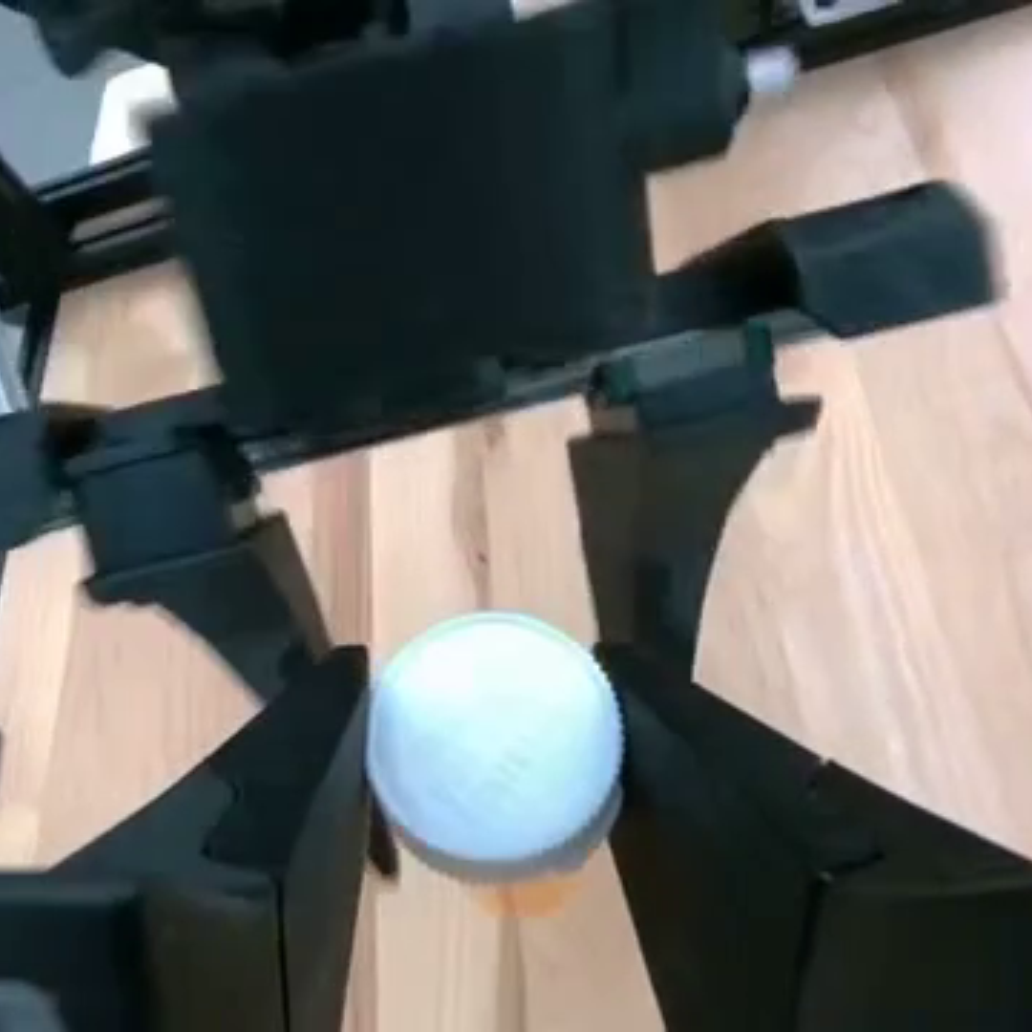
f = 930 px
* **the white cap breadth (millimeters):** 28
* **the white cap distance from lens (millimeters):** 93
